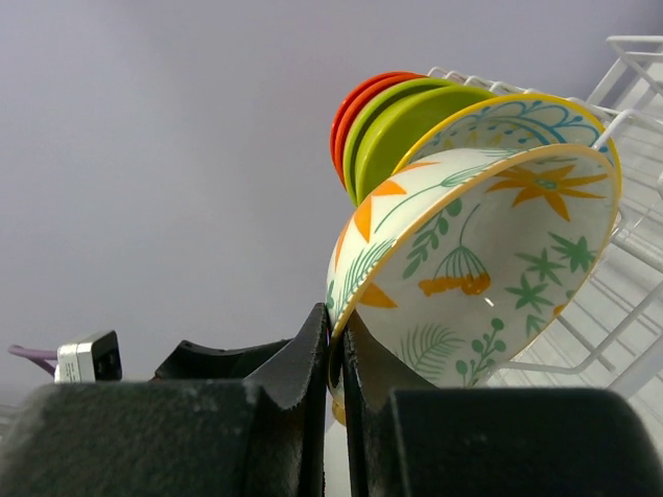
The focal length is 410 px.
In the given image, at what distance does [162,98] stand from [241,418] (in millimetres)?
512

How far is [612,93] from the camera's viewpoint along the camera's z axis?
51.7cm

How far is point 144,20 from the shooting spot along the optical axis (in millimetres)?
434

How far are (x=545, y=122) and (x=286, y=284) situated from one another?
18.88 inches

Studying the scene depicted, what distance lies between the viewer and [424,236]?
17.1cm

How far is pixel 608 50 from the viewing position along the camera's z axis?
0.519 metres

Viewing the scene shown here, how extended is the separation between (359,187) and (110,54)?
0.366m

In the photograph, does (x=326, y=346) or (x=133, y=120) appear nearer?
(x=326, y=346)

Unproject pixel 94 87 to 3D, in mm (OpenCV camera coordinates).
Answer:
(-262, -178, 457)

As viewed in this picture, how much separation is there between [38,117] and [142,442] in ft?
1.834

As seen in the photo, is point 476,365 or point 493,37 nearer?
point 476,365

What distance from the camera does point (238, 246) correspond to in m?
0.574

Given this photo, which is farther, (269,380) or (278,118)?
(278,118)

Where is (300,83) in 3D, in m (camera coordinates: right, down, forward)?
(-0.037, -0.195, 0.486)

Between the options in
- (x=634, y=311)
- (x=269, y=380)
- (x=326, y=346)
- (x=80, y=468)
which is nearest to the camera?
(x=80, y=468)

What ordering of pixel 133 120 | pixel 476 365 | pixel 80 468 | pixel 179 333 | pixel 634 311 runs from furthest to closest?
pixel 179 333, pixel 133 120, pixel 634 311, pixel 476 365, pixel 80 468

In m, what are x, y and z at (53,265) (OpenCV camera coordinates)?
(-0.369, 0.023, 0.547)

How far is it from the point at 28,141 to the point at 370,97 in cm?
41.8

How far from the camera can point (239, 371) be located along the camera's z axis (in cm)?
37.4

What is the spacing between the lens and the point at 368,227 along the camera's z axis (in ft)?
0.415

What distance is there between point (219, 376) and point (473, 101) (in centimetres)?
30.5

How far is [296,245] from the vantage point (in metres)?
0.586

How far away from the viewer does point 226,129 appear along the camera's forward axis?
498mm
